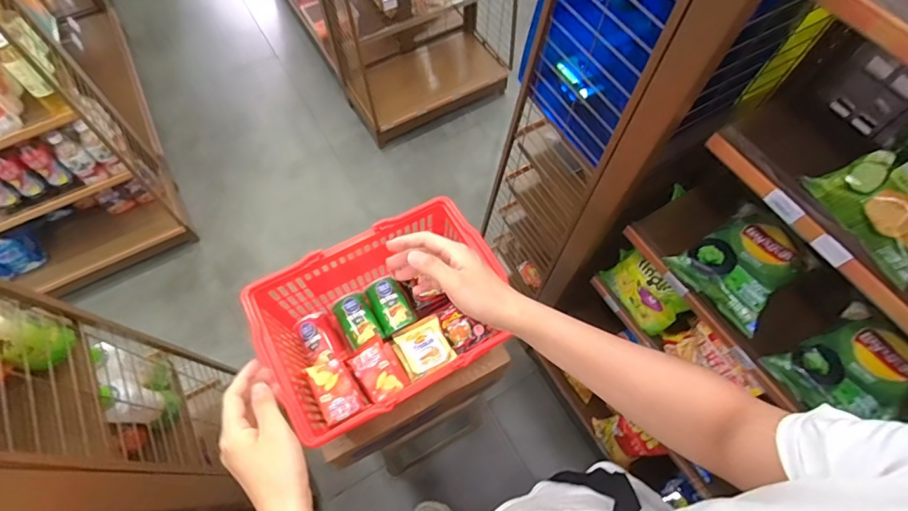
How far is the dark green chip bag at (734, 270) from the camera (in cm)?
77.2
